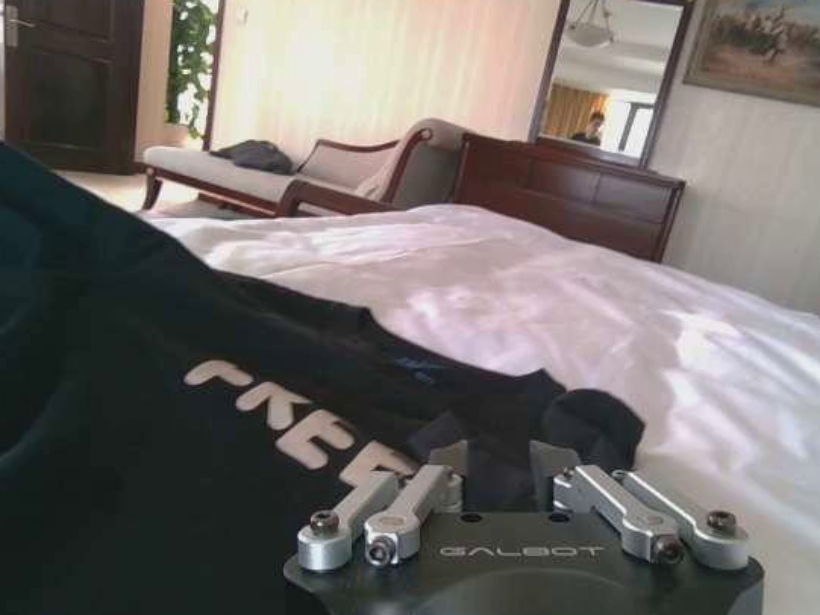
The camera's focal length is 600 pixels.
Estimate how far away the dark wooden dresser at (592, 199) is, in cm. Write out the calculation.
Actual size ≈ 112.9 cm
Edges: (462, 163), (672, 222)
Size in pixels = √((672 - 462)² + (222 - 163)²) = 218 px
Depth = focal length × actual size / size in pixels = 600 × 112.9 / 218 = 310.7 cm
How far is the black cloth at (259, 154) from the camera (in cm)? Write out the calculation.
Actual size ≈ 43.3 cm
Edges: (224, 148), (290, 161)
Size in pixels = √((290 - 224)² + (161 - 148)²) = 67 px
Depth = focal length × actual size / size in pixels = 600 × 43.3 / 67 = 387.8 cm
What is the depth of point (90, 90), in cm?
419.6
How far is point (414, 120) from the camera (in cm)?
371.0
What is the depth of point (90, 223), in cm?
43.4
